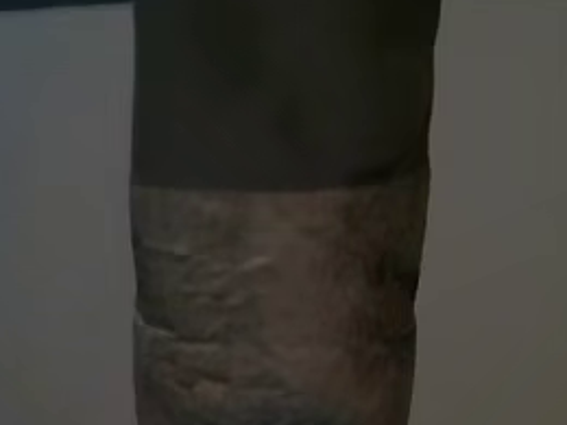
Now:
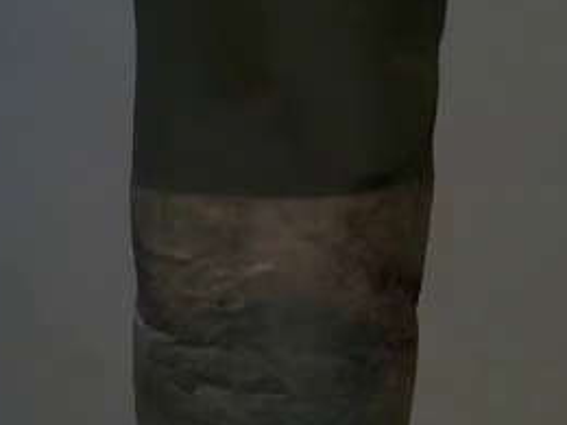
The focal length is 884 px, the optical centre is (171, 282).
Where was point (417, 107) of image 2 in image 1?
on the gripper
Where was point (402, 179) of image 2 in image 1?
on the gripper
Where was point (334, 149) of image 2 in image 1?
on the gripper
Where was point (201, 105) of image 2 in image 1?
on the gripper
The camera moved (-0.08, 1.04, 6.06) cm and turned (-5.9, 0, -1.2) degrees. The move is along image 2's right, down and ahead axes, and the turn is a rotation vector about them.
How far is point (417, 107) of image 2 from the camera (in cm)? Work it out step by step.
Same point in image 1: it moves with the camera, so can't triangulate
Depth by eye ≈ 6.4 cm
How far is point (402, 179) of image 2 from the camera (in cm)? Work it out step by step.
Same point in image 1: it moves with the camera, so can't triangulate
Depth by eye ≈ 6.4 cm
